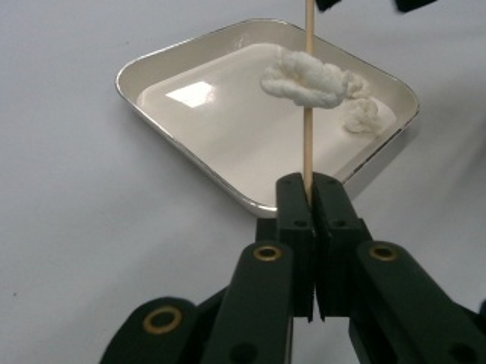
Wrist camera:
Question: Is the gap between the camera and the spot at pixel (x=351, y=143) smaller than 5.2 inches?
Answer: no

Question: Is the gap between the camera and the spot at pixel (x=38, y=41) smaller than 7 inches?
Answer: no

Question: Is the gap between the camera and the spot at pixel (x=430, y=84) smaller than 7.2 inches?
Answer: no

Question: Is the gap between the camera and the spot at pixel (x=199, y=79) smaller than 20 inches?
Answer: yes

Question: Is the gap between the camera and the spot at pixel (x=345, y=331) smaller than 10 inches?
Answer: yes

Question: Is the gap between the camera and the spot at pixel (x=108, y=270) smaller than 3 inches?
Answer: no

